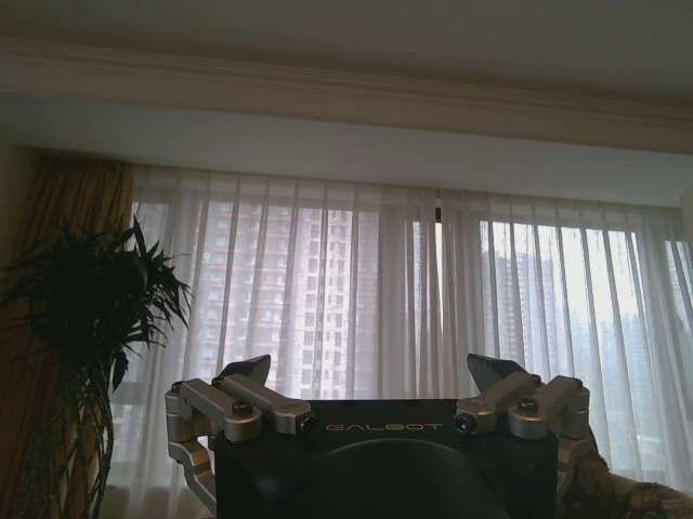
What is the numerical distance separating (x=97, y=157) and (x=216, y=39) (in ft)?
3.932

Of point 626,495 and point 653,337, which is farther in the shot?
point 653,337

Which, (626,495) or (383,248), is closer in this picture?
(626,495)

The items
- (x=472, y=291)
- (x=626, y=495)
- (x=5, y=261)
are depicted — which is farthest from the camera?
(x=472, y=291)

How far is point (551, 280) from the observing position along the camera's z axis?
290.5 centimetres

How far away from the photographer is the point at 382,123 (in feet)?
6.509

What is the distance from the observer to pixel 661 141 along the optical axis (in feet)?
6.951

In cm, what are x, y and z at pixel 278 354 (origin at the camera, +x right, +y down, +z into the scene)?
(-41.7, 52.5, 251.1)

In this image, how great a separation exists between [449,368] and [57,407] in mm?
2037

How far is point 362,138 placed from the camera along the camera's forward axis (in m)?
2.133

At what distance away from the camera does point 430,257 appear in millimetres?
2828

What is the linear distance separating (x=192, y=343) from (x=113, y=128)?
1237 mm

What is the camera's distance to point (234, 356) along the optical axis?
2452 millimetres

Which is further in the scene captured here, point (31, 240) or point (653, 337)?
point (653, 337)

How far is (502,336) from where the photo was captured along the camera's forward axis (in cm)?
276.7

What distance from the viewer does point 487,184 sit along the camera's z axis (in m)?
2.667

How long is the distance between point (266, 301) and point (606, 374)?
7.340 feet

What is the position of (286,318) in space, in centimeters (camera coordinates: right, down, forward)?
(-38.5, 32.6, 259.9)

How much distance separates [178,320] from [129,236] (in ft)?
2.932

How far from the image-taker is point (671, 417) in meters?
2.753

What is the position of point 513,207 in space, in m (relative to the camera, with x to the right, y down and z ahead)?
(1.159, -0.410, 3.016)

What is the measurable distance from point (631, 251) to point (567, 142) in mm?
1438

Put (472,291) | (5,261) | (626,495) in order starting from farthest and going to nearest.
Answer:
(472,291) > (5,261) > (626,495)
